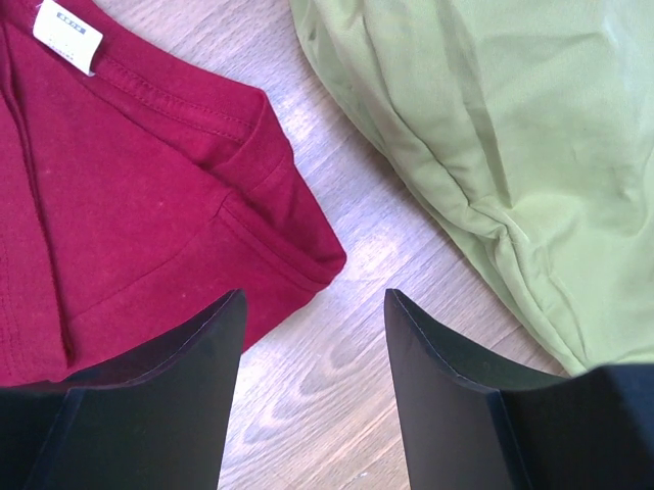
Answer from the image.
1. Taking the point where the gripper's fingers meet when closed as the origin, give the x, y, z location of the white neck label in cm along the camera axes, x right, y down, z forward.
(-11.2, -11.4, 2.4)
